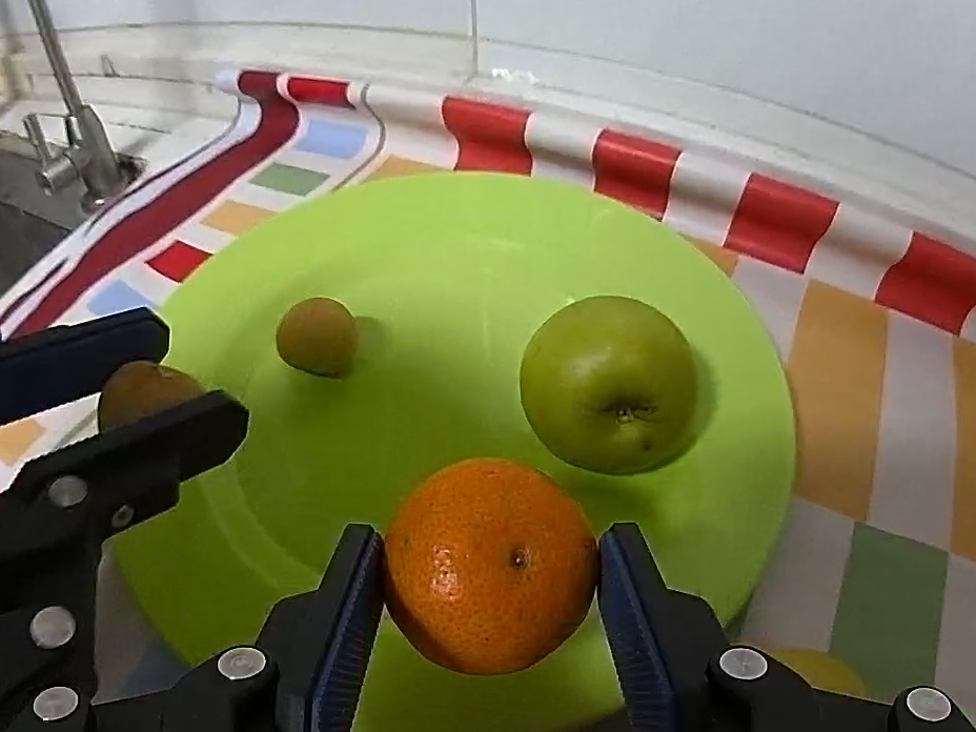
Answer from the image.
The span of the green apple from edge to edge is 0.049 m.
